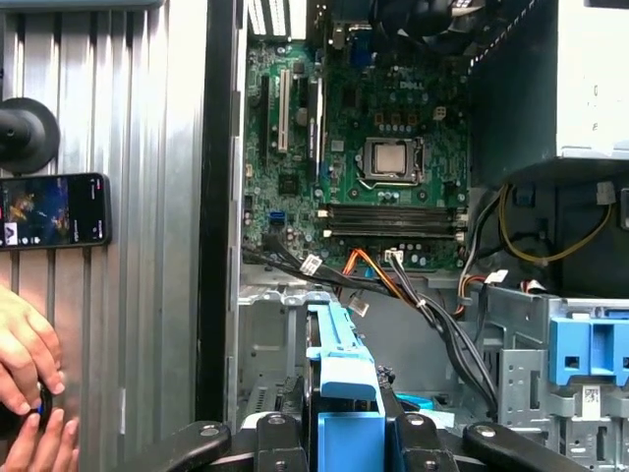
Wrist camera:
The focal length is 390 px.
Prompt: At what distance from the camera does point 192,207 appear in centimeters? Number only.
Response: 43

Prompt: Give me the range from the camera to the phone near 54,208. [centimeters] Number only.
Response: 42

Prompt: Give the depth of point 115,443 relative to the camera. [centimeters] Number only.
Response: 43

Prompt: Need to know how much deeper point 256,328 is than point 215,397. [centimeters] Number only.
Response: 17

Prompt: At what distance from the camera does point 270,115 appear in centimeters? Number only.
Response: 42

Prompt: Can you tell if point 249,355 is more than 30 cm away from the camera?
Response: yep

